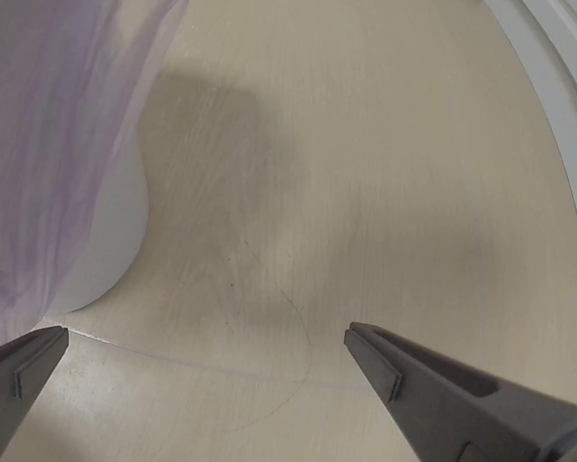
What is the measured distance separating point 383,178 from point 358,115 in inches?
3.20

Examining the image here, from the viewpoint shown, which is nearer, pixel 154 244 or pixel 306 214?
pixel 154 244

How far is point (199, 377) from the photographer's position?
0.725 ft

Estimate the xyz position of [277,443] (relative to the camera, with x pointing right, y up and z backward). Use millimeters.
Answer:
(0, -168, -223)

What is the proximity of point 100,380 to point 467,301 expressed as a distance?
34.7cm

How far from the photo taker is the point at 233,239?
25.9 cm

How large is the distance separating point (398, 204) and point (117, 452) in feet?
1.10

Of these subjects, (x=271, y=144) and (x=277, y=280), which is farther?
(x=271, y=144)

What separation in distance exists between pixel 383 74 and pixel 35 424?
0.53 metres

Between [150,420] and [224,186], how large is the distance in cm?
20.7

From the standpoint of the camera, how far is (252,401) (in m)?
0.23

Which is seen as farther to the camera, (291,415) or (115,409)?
(291,415)

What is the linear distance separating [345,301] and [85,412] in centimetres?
23.2

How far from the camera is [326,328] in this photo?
260 mm

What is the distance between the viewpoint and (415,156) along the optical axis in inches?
13.57

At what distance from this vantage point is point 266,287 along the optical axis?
25.6cm

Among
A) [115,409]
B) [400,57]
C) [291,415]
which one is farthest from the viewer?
[400,57]

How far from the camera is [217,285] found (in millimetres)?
244

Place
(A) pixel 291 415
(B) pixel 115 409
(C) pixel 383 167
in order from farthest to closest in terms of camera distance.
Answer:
(C) pixel 383 167 > (A) pixel 291 415 > (B) pixel 115 409

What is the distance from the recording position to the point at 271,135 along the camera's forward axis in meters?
0.30

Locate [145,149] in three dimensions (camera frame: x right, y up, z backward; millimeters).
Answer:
(-136, 77, -260)

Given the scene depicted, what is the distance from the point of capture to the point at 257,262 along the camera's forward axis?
259 mm

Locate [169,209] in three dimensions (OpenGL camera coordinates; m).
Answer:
(-0.103, 0.018, -0.250)
